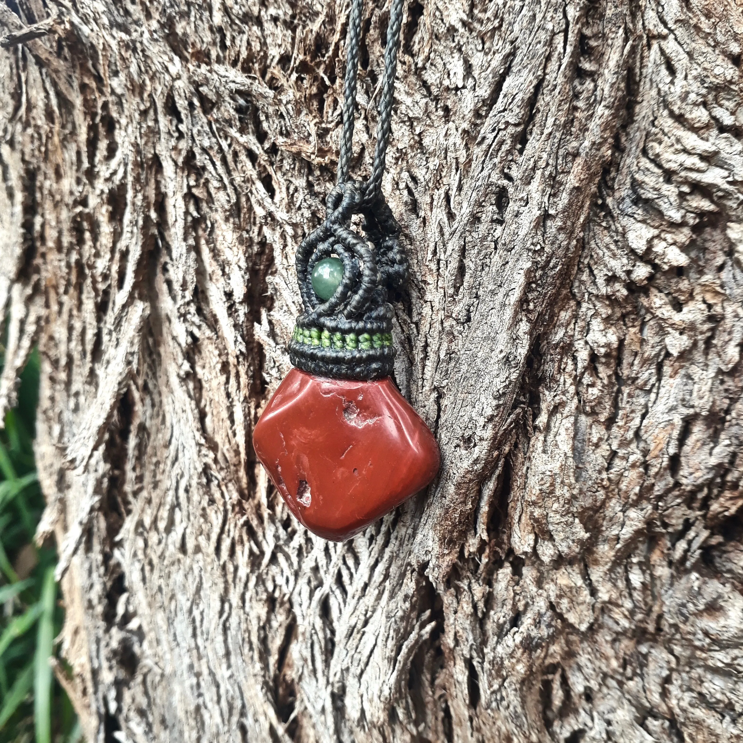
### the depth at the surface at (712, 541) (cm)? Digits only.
13

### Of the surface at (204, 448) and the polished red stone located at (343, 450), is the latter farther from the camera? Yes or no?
no

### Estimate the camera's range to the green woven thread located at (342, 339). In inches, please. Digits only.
5

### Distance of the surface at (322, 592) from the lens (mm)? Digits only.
157

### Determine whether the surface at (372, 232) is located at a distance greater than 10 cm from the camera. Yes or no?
yes

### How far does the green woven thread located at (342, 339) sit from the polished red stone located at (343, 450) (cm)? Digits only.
2

